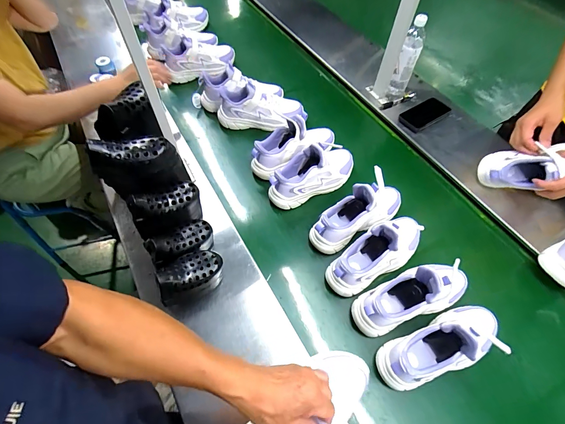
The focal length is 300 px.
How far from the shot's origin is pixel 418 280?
585 millimetres

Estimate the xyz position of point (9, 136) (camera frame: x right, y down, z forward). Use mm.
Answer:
(-759, -209, 837)

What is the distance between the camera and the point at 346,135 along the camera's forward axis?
104.5 centimetres

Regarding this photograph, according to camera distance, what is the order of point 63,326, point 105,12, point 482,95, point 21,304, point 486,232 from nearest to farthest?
point 21,304 → point 63,326 → point 486,232 → point 105,12 → point 482,95

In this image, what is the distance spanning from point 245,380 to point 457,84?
91.03 inches

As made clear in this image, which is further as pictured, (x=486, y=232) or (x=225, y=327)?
(x=486, y=232)

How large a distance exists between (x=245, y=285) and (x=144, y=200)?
264mm

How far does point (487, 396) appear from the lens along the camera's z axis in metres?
0.560

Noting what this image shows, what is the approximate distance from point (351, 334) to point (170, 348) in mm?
400

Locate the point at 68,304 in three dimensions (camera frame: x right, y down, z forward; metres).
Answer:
(-0.211, 0.091, 0.297)

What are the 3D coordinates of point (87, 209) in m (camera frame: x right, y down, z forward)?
(-0.817, -0.010, 1.262)

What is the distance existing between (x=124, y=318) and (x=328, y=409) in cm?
26.4

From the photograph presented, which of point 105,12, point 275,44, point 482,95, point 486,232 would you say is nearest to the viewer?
point 486,232

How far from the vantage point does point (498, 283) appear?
674 mm

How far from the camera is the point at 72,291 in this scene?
0.307 meters

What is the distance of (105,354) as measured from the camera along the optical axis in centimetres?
31.1

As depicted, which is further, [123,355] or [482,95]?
[482,95]

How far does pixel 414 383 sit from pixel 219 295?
15.55 inches

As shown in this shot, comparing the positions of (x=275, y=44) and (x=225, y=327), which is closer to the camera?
(x=225, y=327)

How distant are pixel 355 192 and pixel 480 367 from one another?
0.417 metres

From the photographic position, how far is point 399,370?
489 mm

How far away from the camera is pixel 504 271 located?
685 millimetres

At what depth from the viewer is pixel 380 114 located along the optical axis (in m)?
0.918
